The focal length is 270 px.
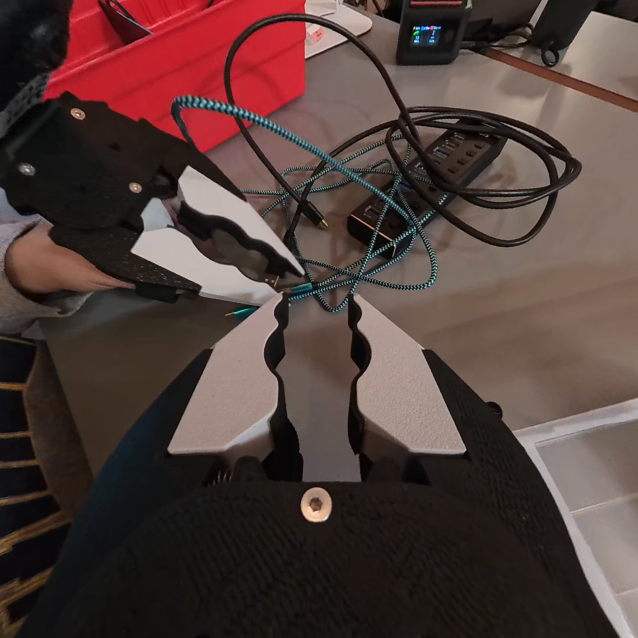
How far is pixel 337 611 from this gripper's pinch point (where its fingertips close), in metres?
0.128

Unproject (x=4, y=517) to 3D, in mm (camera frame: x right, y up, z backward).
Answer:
(-172, -109, -146)

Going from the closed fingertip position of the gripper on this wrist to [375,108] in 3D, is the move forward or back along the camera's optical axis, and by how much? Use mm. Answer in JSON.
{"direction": "forward", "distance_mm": 164}

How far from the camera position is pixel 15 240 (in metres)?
0.175

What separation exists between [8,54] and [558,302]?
0.989ft

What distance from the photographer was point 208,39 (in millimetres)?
234

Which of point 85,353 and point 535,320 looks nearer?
point 535,320

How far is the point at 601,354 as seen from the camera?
0.182 m

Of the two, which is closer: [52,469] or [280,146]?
[52,469]

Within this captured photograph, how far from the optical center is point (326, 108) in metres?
0.326

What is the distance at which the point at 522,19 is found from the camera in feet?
1.204

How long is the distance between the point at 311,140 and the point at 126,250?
0.810 ft

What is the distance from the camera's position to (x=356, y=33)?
388mm

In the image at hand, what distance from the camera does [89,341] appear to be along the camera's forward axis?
220mm

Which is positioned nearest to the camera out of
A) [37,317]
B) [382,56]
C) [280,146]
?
[37,317]

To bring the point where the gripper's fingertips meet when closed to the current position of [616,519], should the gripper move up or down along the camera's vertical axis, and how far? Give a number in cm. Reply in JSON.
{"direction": "down", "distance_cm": 12.2}

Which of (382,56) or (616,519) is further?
(382,56)

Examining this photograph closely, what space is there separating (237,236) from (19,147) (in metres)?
0.106

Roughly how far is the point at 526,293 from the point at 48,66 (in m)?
0.289

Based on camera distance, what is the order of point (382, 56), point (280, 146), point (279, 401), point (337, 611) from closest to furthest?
point (337, 611) → point (279, 401) → point (280, 146) → point (382, 56)

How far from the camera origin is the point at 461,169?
23.1 centimetres

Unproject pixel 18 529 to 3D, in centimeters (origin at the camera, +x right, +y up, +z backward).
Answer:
(-16.7, -11.7, -14.8)

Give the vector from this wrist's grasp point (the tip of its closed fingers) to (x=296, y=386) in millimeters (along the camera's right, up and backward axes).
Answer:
(-16, -61, -37)

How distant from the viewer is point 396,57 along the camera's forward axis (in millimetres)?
359

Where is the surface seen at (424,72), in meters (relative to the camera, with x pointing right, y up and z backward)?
(0.134, 0.313, -0.340)

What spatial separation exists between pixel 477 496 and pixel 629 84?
0.493 metres

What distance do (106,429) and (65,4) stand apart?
21.7 centimetres
